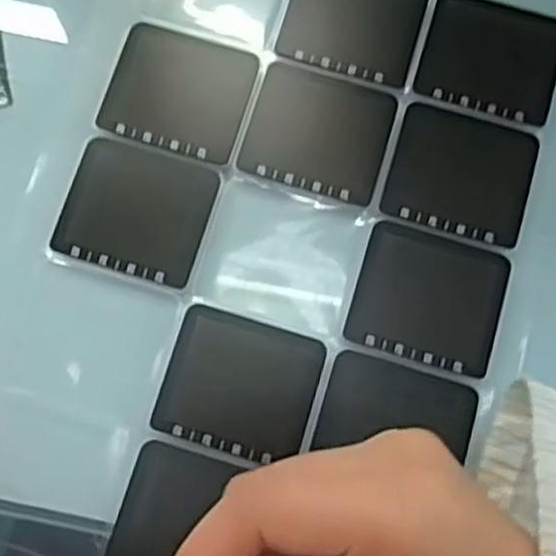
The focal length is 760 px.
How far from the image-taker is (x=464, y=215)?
0.30 m

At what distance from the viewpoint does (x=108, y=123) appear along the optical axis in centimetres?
30.4

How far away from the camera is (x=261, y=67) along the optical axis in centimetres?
31.0

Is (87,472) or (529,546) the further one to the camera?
(87,472)

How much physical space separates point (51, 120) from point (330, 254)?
126 millimetres

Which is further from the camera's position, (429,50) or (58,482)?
(429,50)

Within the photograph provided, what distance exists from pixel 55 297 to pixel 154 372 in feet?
0.16

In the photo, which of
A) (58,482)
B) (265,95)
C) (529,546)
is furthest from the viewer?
(265,95)

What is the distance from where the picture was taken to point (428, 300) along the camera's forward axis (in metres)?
0.29

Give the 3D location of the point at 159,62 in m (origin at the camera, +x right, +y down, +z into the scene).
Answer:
(-0.049, -0.089, 0.310)

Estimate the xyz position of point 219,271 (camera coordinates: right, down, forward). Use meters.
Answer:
(-0.022, -0.003, 0.292)

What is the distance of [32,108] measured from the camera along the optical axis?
0.31 metres

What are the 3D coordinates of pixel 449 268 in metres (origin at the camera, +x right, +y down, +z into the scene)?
(0.067, -0.004, 0.297)

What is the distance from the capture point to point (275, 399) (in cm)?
28.5

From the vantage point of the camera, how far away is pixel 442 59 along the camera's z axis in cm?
31.3

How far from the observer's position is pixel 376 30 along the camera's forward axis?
0.32 meters

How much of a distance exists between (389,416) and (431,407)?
0.02 metres

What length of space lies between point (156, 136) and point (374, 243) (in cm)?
9.7

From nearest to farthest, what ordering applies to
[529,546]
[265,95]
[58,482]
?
[529,546] → [58,482] → [265,95]

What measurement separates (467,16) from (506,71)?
0.097 ft

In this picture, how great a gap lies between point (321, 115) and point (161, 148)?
66 millimetres

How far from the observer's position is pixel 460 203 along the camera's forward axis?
0.30 metres
